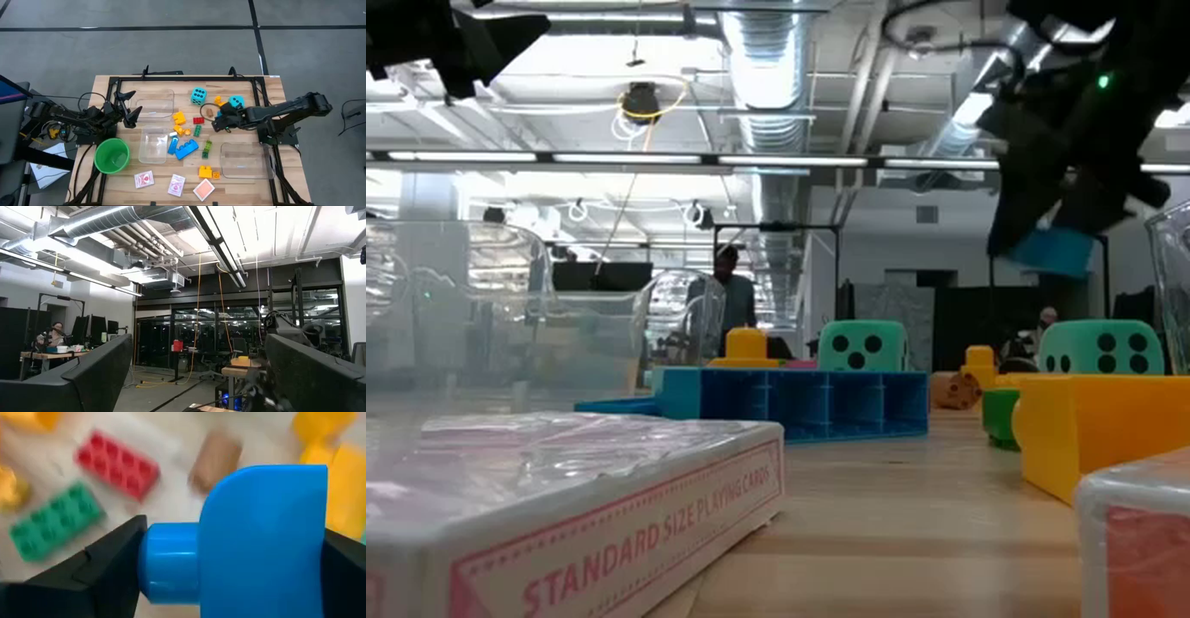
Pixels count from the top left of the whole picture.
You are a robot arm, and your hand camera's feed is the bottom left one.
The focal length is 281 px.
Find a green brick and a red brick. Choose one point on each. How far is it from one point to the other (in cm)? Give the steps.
Green brick: pixel (56, 521), depth ≈ 21.2 cm
Red brick: pixel (116, 464), depth ≈ 22.4 cm
Difference in the image plane ≈ 6.1 cm
Depth difference = 22.4 - 21.2 = 1.2 cm
Total distance = sqrt(difference in the image plane^2 + depth difference^2) = sqrt(6.1^2 + 1.2^2) = 6.2 cm
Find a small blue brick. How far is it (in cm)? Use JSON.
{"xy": [251, 543], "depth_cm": 8.1}
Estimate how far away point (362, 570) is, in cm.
6.6
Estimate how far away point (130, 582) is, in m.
0.083
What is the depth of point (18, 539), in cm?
20.8
